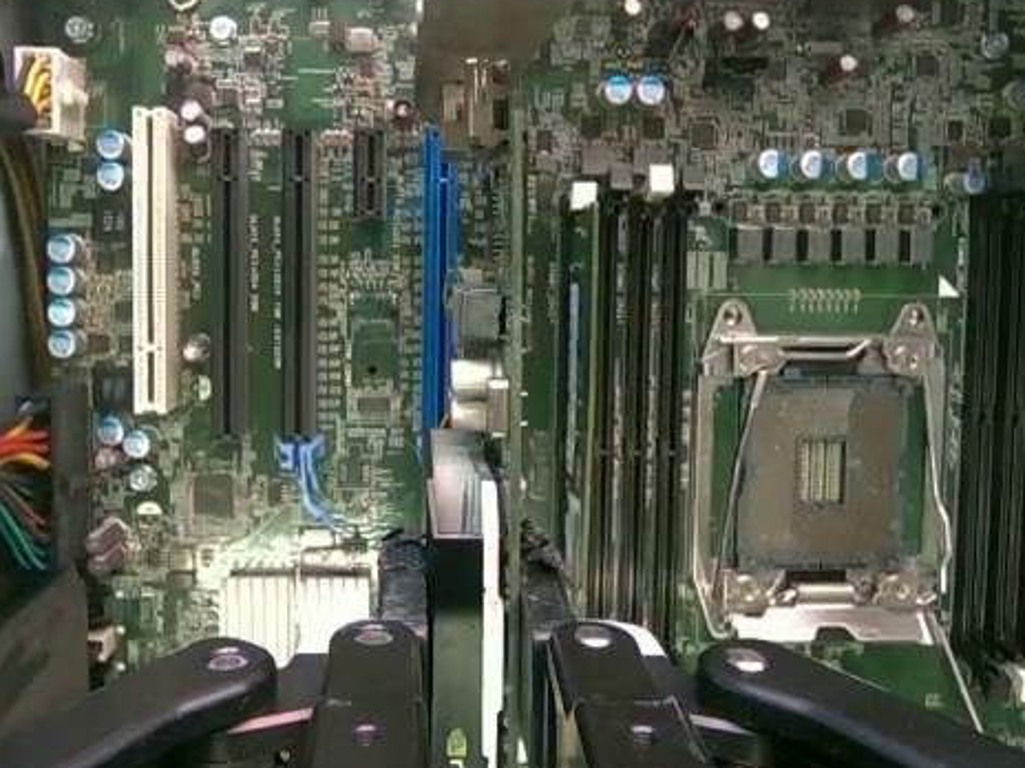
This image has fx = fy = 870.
- Could you tell me whether the open CPU socket near 820,475 would fit into a gap 4 centimeters wide?
- No
- Is it the gpu near 462,574 or the motherboard near 356,332 that's farther from the camera?
- The motherboard
